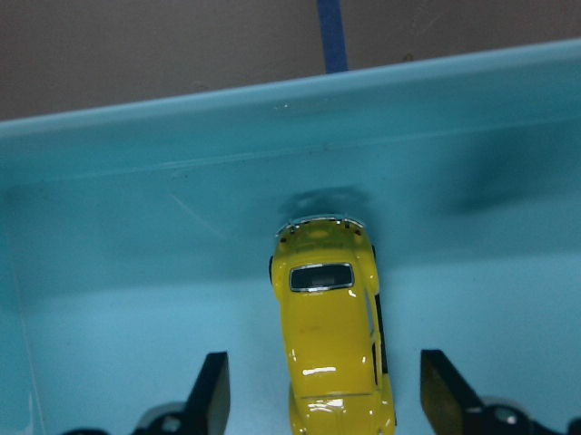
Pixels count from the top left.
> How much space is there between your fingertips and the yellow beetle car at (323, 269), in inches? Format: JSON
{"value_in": 1.5}
